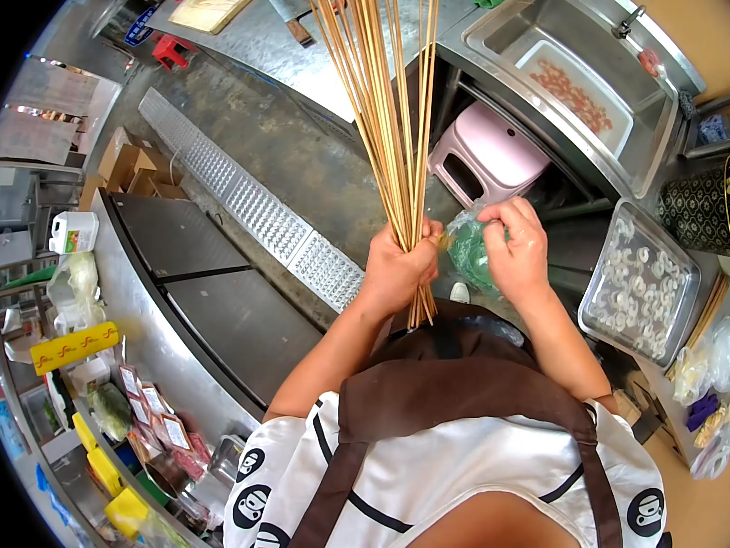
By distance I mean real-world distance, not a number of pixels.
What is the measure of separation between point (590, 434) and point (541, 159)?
82.6 cm

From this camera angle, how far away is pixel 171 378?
66.9cm

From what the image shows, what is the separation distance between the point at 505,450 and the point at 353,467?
0.118 metres

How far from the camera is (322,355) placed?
0.311 m

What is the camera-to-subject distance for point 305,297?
55.42 inches

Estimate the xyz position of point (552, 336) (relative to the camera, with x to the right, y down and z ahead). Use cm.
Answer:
(20.5, 7.0, 25.6)

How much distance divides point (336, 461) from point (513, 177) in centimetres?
84.2

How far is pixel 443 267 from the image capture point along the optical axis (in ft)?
4.178

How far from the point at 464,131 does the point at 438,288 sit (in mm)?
765

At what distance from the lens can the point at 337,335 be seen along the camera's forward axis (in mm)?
304

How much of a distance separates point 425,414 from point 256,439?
0.189m

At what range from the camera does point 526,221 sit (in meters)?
0.242

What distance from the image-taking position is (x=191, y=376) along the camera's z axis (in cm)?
63.8

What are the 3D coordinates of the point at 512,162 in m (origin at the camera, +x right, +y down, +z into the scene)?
(0.438, -0.344, 0.724)

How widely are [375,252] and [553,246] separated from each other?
0.760 meters

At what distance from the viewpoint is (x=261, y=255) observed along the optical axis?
1443mm

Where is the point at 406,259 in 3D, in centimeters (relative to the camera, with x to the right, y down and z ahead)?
(4.0, -1.4, 27.2)

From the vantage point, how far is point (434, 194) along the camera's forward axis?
124.7 cm
